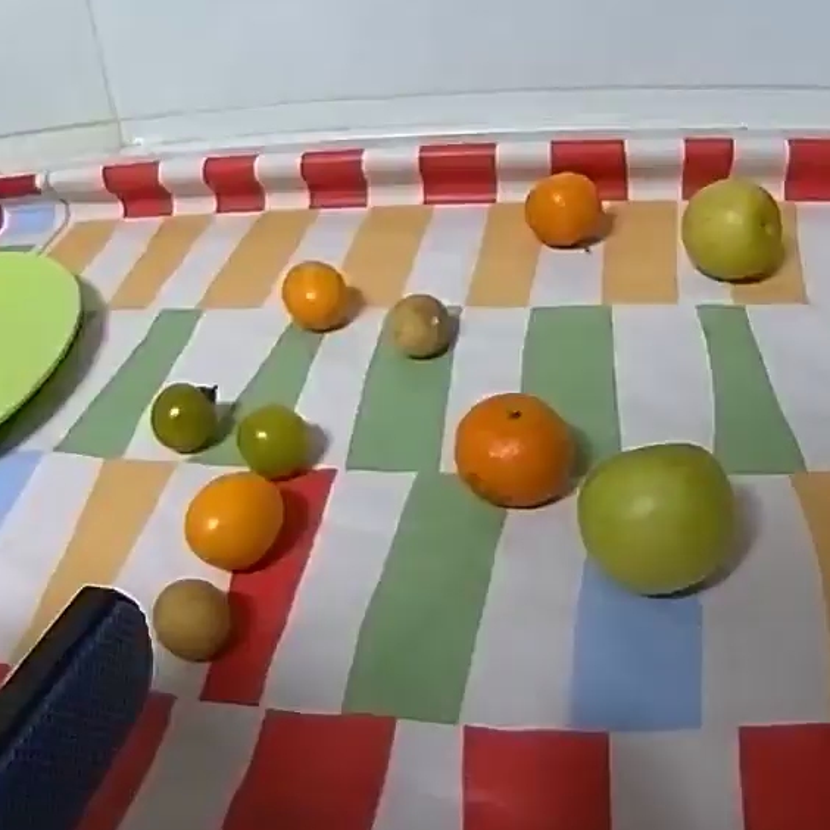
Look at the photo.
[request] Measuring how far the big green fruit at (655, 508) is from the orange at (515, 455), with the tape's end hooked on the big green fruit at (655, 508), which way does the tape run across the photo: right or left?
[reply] left
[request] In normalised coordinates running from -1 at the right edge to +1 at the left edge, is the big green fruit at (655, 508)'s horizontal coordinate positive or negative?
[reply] negative
